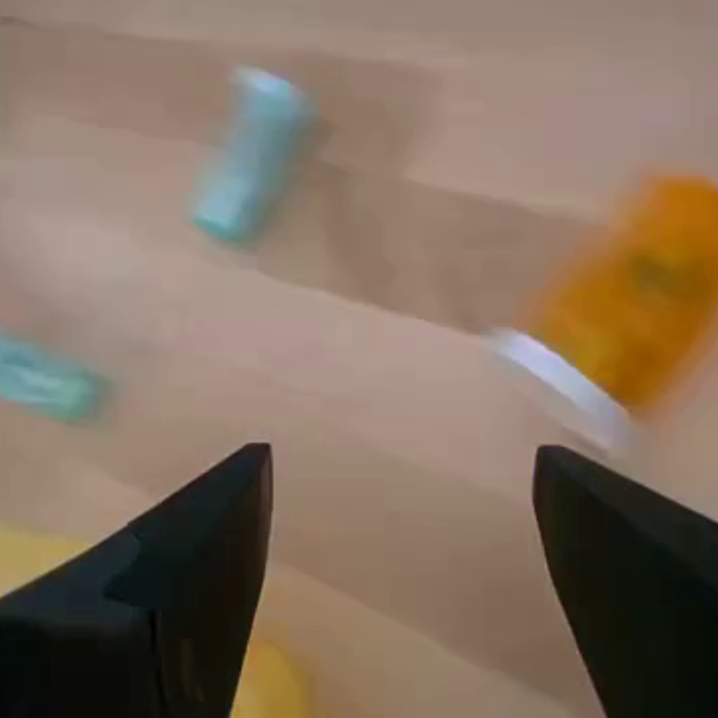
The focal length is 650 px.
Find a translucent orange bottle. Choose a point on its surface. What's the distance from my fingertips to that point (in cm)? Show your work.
Where the fingertips would meet: at (416, 471), depth ≈ 10.9 cm
Translucent orange bottle: at (621, 320), depth ≈ 18.2 cm
Ahead = object depth - fingertip depth = 18.2 - 10.9 = 7.3 cm
Right of the fingertips ≈ 6.5 cm
Down from the fingertips ≈ -3.0 cm
Total distance = sqrt(ahead^2 + right^2 + down^2) = sqrt(7.3^2 + 6.5^2 + (-3.0)^2) = 10.2 cm
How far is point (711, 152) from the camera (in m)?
0.199
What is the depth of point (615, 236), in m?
0.201
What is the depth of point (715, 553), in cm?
6.8
